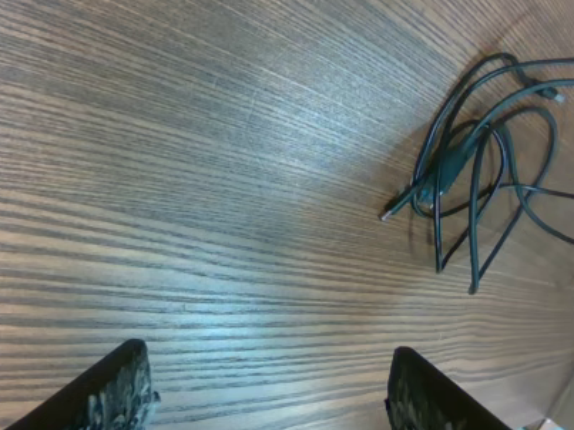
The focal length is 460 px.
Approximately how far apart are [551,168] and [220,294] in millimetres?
318

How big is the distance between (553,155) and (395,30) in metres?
0.242

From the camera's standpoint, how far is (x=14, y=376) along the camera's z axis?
18.5 cm

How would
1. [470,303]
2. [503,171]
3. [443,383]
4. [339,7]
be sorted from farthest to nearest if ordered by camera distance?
[470,303] > [503,171] > [339,7] > [443,383]

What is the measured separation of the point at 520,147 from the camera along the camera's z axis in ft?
1.139

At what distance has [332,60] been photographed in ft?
0.677

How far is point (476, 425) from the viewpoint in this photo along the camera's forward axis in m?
0.063

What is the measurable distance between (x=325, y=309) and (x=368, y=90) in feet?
0.453

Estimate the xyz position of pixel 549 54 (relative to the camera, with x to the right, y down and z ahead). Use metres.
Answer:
(0.177, -0.109, 0.312)

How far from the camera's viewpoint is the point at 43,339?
18.5cm

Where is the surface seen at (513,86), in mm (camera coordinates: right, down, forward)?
(149, -85, 304)

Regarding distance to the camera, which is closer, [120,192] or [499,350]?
[120,192]

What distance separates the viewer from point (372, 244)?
0.290 m

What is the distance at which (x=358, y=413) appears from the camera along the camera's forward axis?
393mm

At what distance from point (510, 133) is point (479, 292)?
0.537 ft

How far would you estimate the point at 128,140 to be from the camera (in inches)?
6.60

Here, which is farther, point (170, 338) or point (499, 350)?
point (499, 350)

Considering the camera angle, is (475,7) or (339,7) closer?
(339,7)

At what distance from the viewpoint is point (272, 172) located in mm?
215

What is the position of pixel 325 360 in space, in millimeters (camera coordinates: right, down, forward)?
(26, 100, 321)

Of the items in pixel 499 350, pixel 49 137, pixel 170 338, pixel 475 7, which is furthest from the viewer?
pixel 499 350

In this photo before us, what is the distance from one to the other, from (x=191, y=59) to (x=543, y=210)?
378 mm

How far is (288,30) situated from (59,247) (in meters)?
0.123
